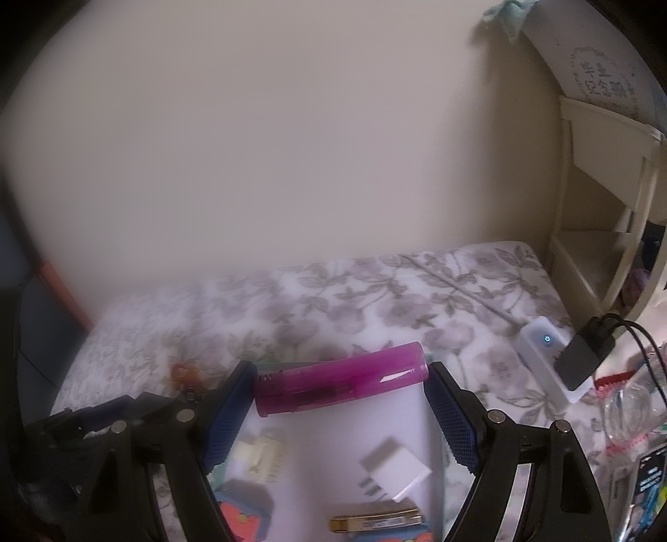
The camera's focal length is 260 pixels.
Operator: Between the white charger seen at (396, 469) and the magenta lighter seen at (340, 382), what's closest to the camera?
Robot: magenta lighter
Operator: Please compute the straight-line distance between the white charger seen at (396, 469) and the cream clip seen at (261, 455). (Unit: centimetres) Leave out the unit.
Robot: 13.6
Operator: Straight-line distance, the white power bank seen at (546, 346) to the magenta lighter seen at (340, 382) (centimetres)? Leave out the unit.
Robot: 26.0
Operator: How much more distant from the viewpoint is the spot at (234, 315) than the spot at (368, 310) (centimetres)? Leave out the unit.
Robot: 7.2
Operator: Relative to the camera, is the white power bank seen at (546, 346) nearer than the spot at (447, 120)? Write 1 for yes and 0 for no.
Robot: 1
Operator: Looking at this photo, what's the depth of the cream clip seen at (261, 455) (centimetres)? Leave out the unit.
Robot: 21.9
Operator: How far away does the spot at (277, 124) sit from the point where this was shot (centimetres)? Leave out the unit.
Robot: 34.2
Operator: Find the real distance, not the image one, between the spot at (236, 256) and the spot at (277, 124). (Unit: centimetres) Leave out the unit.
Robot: 29.5
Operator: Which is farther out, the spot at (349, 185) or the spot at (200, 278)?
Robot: spot at (200, 278)
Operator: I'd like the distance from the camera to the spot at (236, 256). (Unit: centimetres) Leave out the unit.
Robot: 52.8
